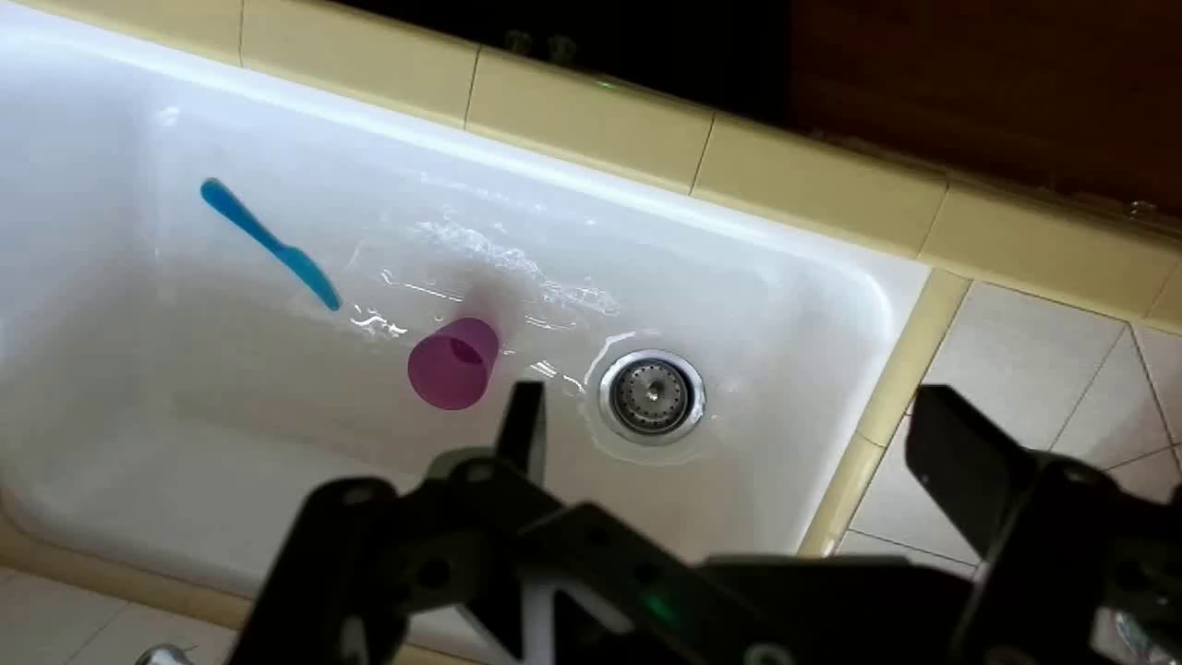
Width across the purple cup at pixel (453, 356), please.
approx. 3.8in

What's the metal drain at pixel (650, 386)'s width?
approx. 4.3in

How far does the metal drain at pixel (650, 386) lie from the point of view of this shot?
approx. 28.3in

